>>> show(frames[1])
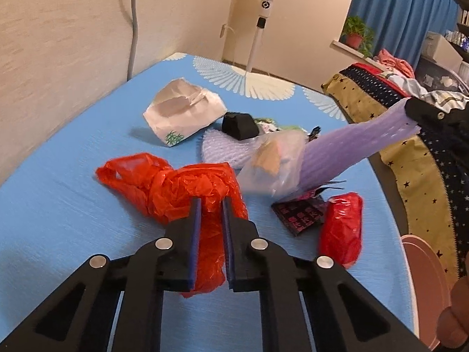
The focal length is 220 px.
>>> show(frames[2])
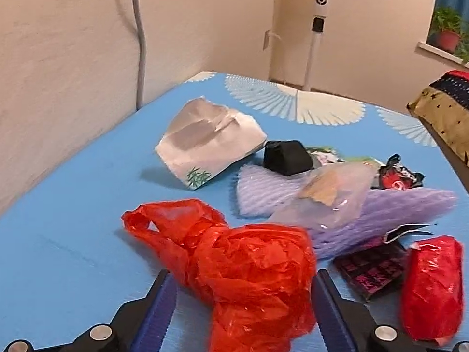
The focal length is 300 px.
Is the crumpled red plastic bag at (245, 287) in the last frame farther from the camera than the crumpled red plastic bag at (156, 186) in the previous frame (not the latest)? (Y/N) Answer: N
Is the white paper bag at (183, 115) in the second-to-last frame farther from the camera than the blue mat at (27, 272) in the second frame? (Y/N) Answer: Y
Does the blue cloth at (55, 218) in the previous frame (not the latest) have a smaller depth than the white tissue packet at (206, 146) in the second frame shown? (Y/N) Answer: Y
